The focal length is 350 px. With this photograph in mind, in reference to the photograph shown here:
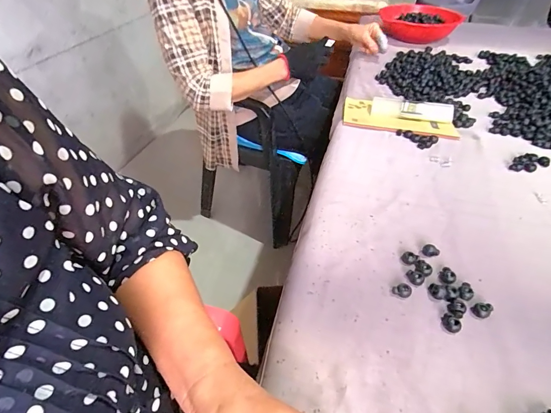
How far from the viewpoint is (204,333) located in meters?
0.287

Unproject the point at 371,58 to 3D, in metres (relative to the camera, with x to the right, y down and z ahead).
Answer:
(0.283, -0.437, 1.028)

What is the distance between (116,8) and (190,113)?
55.6cm

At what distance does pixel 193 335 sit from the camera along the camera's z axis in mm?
282

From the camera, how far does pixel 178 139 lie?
5.819 ft

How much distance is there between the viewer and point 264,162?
1039 mm

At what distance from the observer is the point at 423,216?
1.645ft

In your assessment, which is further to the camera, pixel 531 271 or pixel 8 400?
pixel 531 271

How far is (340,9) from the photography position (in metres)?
1.851

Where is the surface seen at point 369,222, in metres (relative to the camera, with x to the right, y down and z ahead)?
(0.130, 0.022, 0.485)

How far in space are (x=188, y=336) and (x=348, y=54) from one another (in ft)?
3.362

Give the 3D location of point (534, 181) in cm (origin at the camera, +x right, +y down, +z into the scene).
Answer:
(41.0, -3.9, 56.4)

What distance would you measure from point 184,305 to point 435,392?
0.243 meters

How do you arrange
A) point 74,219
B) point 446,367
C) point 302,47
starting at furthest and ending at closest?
point 302,47 → point 446,367 → point 74,219

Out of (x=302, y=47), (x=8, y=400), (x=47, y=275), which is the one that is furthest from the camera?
(x=302, y=47)

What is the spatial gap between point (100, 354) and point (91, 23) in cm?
131.1

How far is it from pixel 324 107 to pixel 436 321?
73.4cm

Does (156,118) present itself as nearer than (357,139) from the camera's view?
No

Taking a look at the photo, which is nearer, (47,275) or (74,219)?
(47,275)

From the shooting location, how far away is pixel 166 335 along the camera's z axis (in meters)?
0.287

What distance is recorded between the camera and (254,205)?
1386 millimetres

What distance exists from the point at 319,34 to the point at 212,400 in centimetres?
105.1

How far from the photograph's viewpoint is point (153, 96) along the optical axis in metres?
1.607
